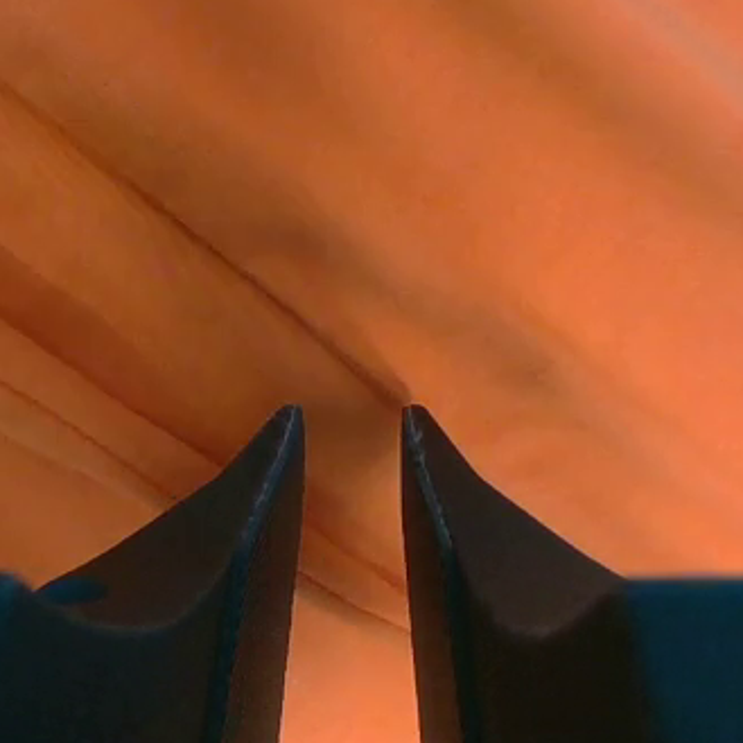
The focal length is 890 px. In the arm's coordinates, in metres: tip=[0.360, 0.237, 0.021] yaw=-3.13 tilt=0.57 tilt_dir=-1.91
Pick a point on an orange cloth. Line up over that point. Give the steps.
Orange cloth: at (102, 109)
Where the gripper would land: (345, 415)
Offset right in the picture ≈ -0.035 m
Offset up in the picture ≈ 0.053 m
Picture right, in the arm's axes = (cos(yaw), sin(yaw)) = (cos(-3.13), sin(-3.13)) = (-1.000, -0.012)
Picture up, in the arm's axes = (-sin(yaw), cos(yaw)) = (0.012, -1.000)
Move = offset right × picture right + offset up × picture up = -0.035 × (-1.000, -0.012) + 0.053 × (0.012, -1.000) = (0.036, -0.053) m
Goal = tip + move = (0.360, 0.237) + (0.036, -0.053) = (0.396, 0.184) m
Length of the move = √(0.036² + (-0.053)²) = 0.064 m
Lined up before the move (within 0.02 m)? 0.064 ≥ 0.02, so no
